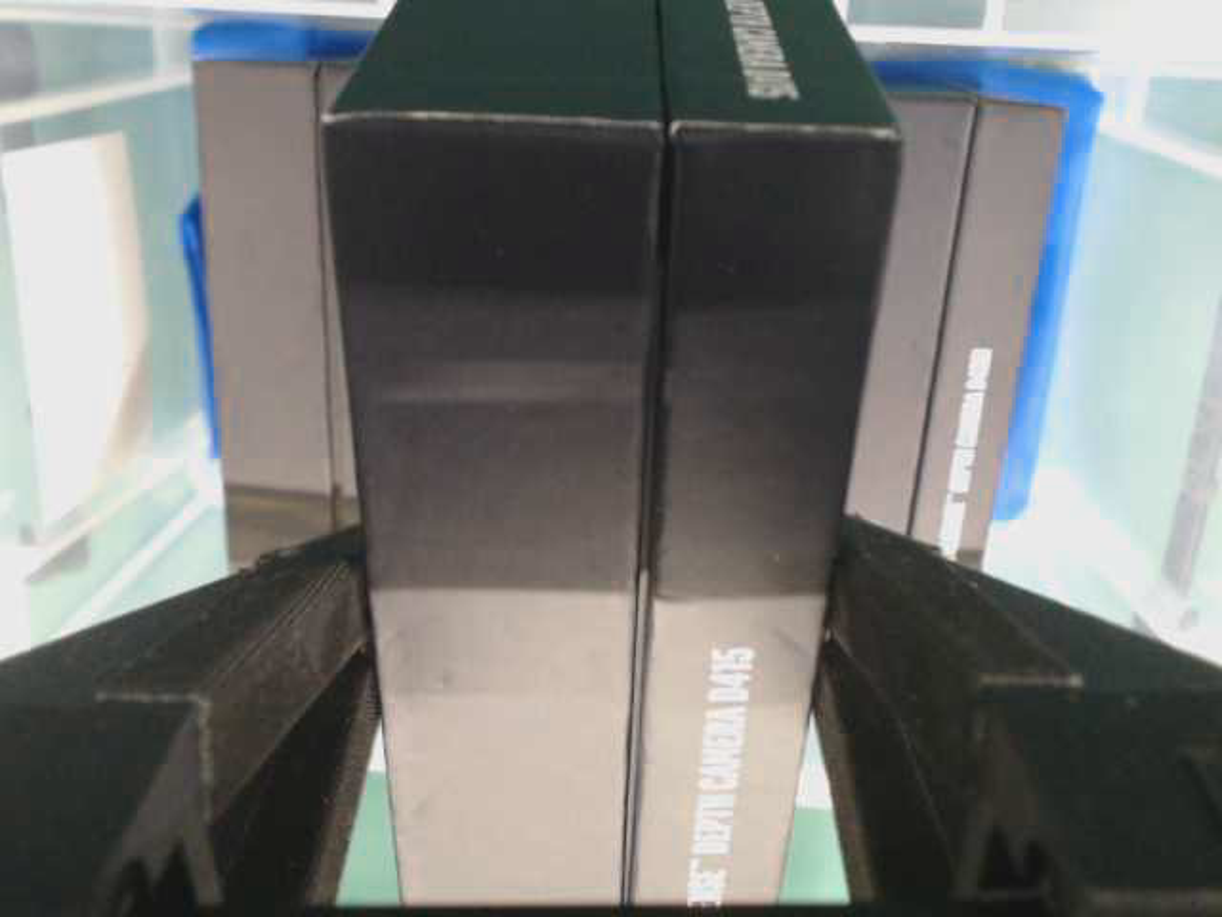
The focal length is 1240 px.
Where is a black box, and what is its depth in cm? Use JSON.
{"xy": [493, 132], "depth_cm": 10.5}
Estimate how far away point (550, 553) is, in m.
0.133
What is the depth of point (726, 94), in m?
0.112
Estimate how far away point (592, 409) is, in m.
0.122
